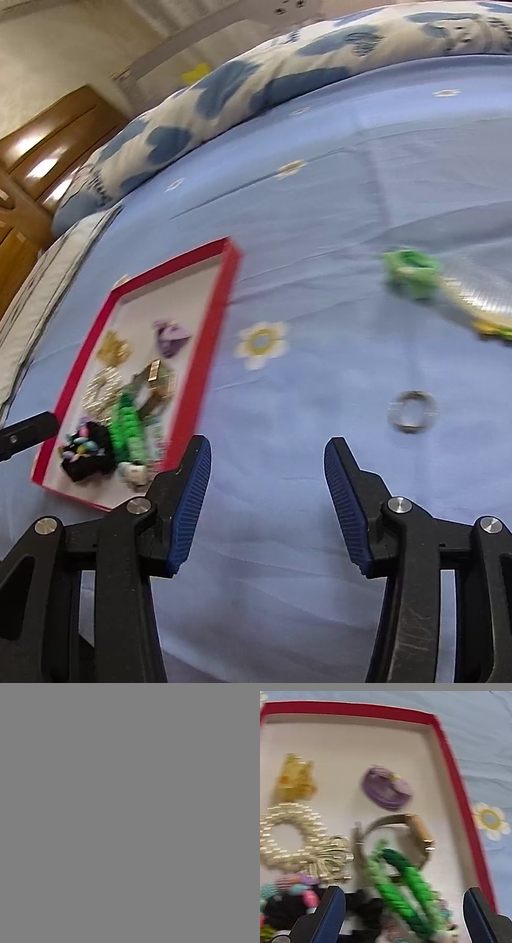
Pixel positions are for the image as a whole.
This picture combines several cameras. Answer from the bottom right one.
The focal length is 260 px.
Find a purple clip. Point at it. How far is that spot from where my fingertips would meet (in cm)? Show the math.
Where the fingertips would meet: at (403, 894), depth ≈ 13.1 cm
Purple clip: at (386, 788), depth ≈ 24.5 cm
Forward = object depth - fingertip depth = 24.5 - 13.1 = 11.4 cm
Right of the fingertips ≈ -1.7 cm
Down from the fingertips ≈ -7.2 cm
Total distance = √(forward² + right² + down²) = √(11.4² + (-1.7)² + (-7.2)²) = 13.6 cm
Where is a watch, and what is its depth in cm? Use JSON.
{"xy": [403, 832], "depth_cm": 23.3}
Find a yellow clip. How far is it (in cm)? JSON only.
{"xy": [295, 779], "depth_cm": 20.7}
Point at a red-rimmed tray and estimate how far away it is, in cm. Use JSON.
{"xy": [460, 785], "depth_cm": 24.7}
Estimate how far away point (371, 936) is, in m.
0.164
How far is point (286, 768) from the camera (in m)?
0.209
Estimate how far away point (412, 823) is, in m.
0.215
